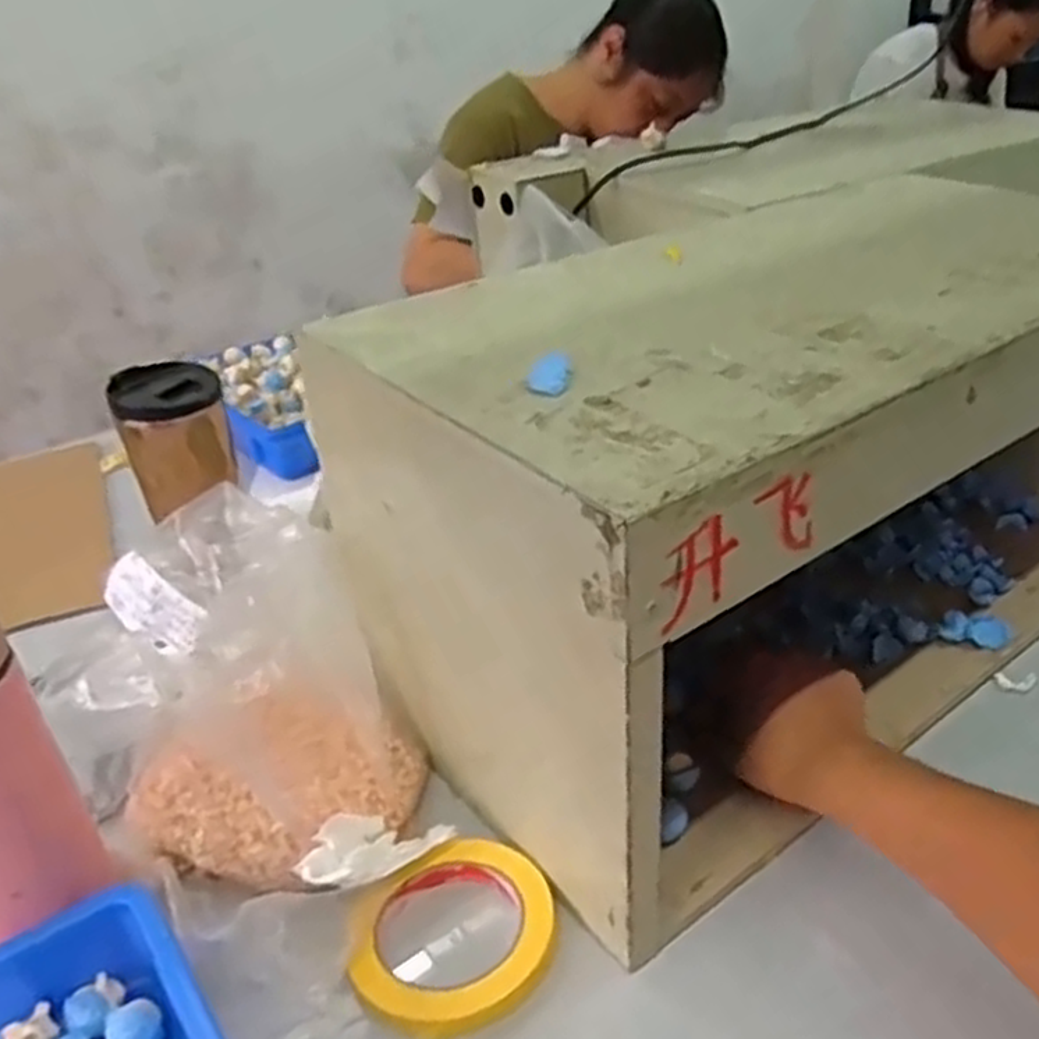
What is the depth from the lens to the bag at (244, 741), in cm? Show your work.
Edge pixels: (152, 530), (323, 906)
Real span across the view ~ 24.9 cm
Span in pixels = sqrt((323 - 152)**2 + (906 - 530)**2) = 413 px
Focal length ~ 970 px
Depth = focal length * real span / span in pixels = 970 * 24.9 / 413 = 58.5 cm
